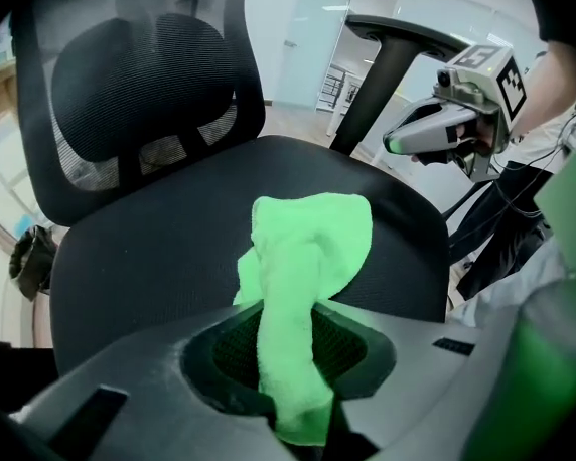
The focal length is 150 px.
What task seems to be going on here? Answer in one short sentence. Someone seems to be wiping down a black office chair with a green cloth held in a gripper.
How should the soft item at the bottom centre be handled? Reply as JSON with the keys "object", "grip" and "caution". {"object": "green cloth", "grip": "pinch a bunched part firmly between the jaws", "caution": "keep the loose end from snagging on the chair"}
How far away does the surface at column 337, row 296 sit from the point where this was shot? Estimated at 0.119 m.
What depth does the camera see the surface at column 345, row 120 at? Roughly 0.203 m from the viewpoint.
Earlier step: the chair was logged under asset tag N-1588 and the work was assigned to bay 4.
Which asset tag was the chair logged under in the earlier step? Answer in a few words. Asset tag N-1588
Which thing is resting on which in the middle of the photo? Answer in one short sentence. A green cloth is resting on the seat of a black office chair.
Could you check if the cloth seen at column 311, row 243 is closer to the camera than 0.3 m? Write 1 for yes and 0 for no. 1
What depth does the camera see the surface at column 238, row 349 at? Depth: 0.067 m.
